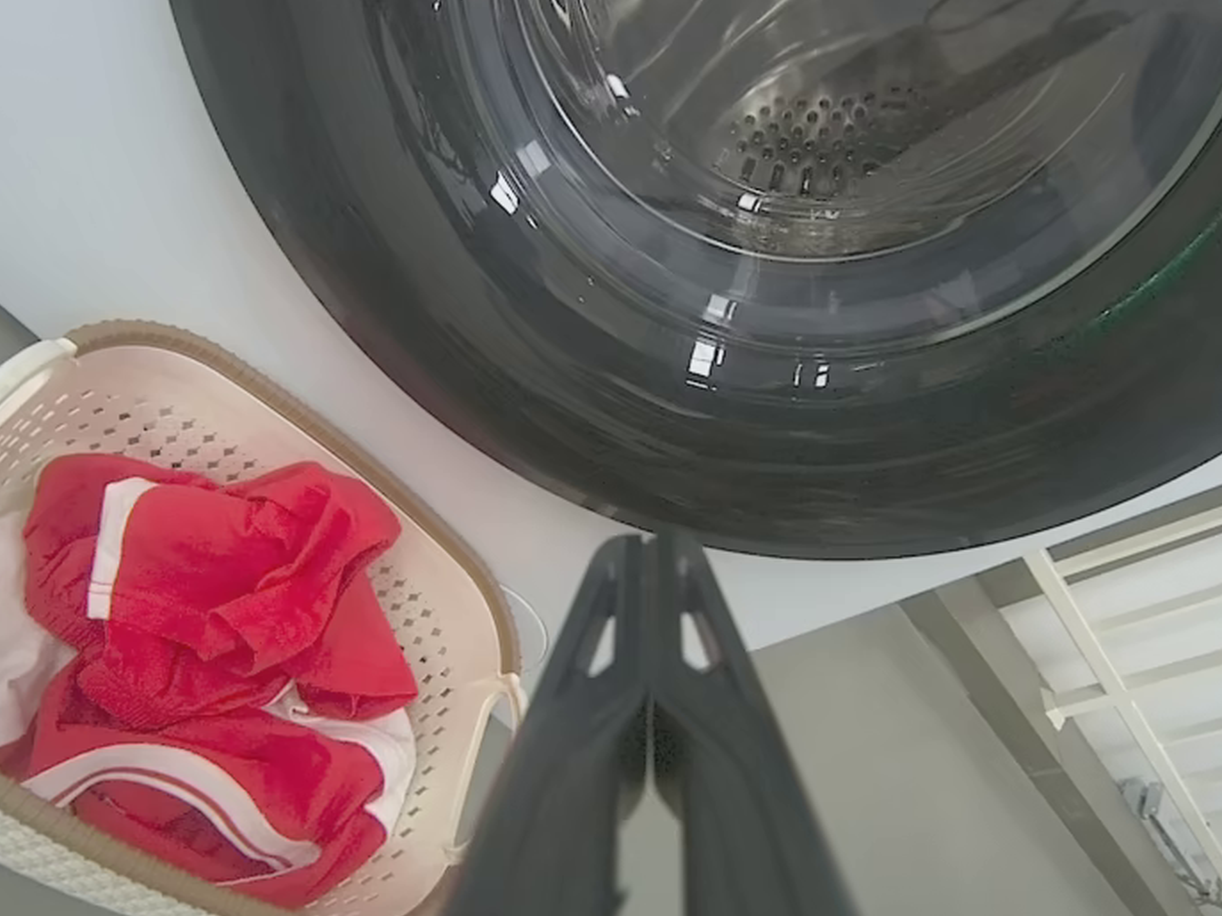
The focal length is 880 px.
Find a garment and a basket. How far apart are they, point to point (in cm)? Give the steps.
Garment: at (223, 744), depth ≈ 40.4 cm
Basket: at (127, 388), depth ≈ 42.7 cm
Difference across the image ≈ 17.6 cm
Depth difference = 42.7 - 40.4 = 2.3 cm
Total distance = sqrt(difference across the image^2 + depth difference^2) = sqrt(17.6^2 + 2.3^2) = 17.7 cm
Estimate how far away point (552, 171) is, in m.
0.40
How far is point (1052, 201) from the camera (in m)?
0.36
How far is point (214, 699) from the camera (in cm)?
40.1
